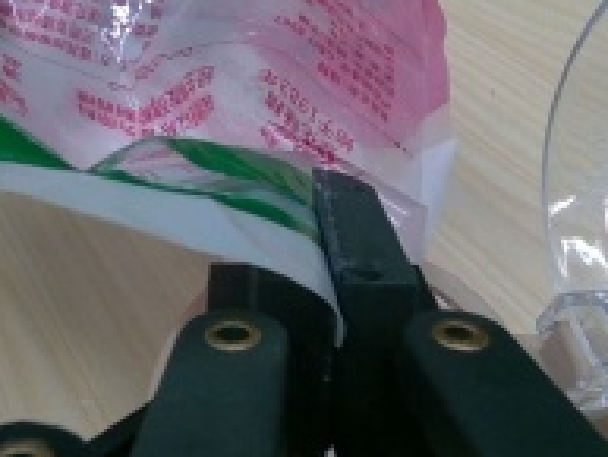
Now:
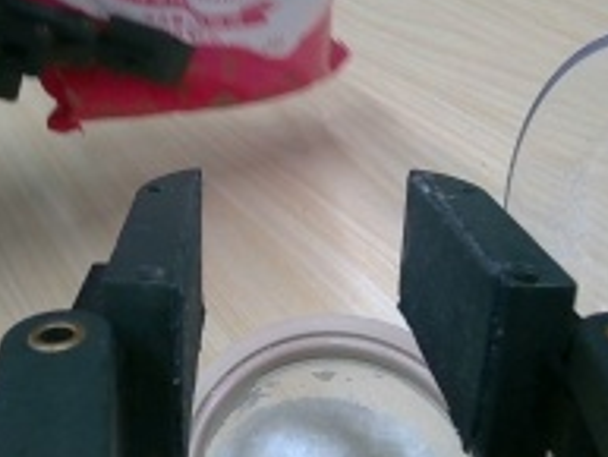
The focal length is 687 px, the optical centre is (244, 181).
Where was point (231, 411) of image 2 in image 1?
hidden
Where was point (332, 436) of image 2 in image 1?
hidden
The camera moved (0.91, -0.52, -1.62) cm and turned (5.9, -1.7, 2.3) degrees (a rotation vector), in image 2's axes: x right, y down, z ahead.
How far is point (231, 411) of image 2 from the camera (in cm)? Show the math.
In image 1: hidden, so can't triangulate
Estimated depth ≈ 17.0 cm
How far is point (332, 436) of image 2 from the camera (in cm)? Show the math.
In image 1: hidden, so can't triangulate
Estimated depth ≈ 17.8 cm
